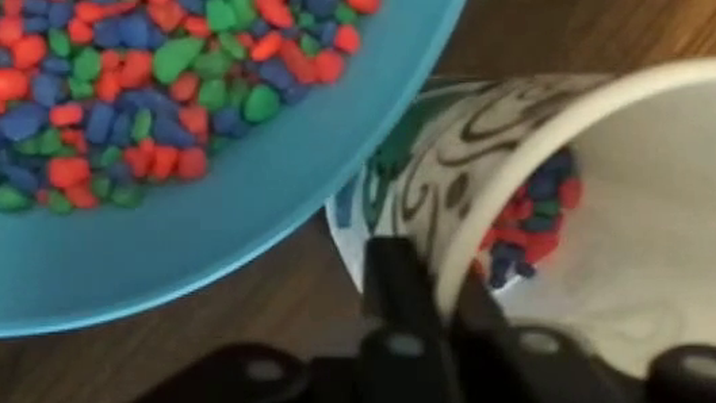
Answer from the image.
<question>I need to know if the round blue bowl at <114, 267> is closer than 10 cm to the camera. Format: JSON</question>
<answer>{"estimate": false}</answer>
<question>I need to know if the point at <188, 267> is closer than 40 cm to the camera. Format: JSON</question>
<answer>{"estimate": true}</answer>
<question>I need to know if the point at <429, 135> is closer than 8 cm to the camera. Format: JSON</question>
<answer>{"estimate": false}</answer>
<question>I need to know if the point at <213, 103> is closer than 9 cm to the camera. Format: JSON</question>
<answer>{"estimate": false}</answer>
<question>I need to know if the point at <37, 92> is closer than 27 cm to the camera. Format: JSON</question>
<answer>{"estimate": true}</answer>
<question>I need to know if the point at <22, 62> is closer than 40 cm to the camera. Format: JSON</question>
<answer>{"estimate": true}</answer>
